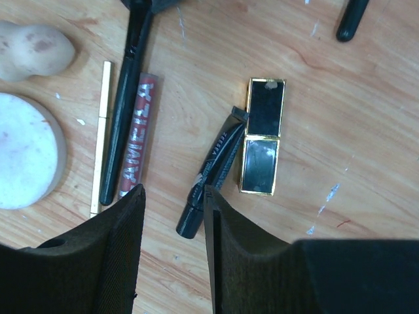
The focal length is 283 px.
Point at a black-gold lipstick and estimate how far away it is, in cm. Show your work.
Position in the image: (260, 140)
Edges: (256, 194), (267, 78)
Apparent size = sqrt((267 - 256)^2 + (194 - 78)^2) = 117 px
Actual size ≈ 7.3 cm
Depth = focal length * actual size / apparent size = 283 * 7.3 / 117 = 17.7 cm
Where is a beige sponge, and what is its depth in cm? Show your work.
Position in the image: (26, 49)
Edges: (24, 79), (30, 24)
Apparent size = sqrt((30 - 24)^2 + (79 - 24)^2) = 55 px
Actual size ≈ 3.6 cm
Depth = focal length * actual size / apparent size = 283 * 3.6 / 55 = 18.5 cm
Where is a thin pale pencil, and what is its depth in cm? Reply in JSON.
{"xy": [101, 137], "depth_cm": 20.6}
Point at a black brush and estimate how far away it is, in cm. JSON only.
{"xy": [125, 111], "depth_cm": 19.6}
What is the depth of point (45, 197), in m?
0.224
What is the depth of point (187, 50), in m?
0.197
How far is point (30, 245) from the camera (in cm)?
23.1
